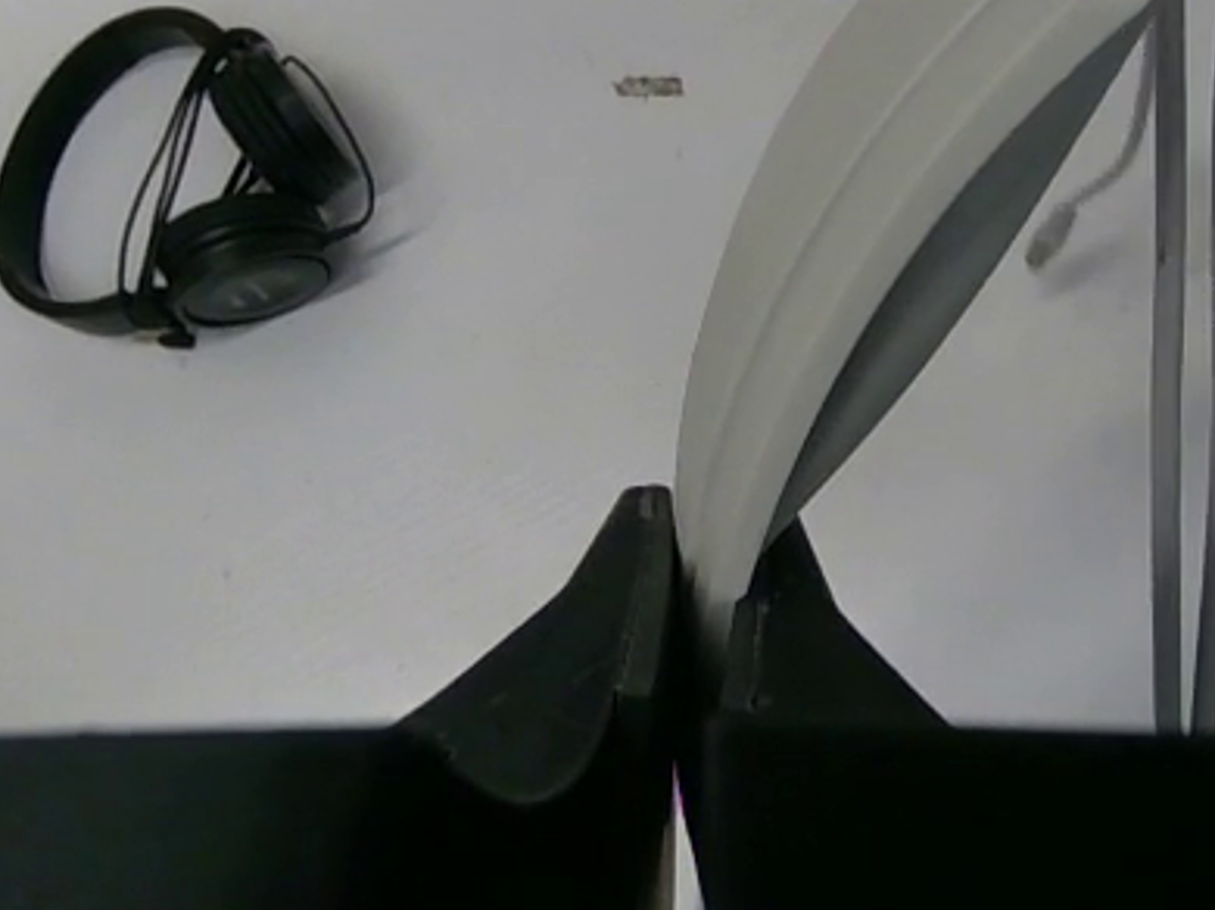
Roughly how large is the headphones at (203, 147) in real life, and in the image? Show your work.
Physical size ≈ 13.6 cm
Edges: (130, 331), (249, 33)
Size in the image = sqrt((249 - 130)^2 + (331 - 33)^2) = 321 px
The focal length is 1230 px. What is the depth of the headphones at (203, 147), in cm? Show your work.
Depth = focal length * physical size / size in the image = 1230 * 13.6 / 321 = 52.1 cm
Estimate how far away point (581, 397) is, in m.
0.520
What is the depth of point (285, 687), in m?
0.500
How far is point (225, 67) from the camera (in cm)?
50.1
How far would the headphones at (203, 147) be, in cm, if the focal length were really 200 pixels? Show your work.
Depth = focal length * physical size / size in the image = 200 * 13.6 / 321 = 8.5 cm
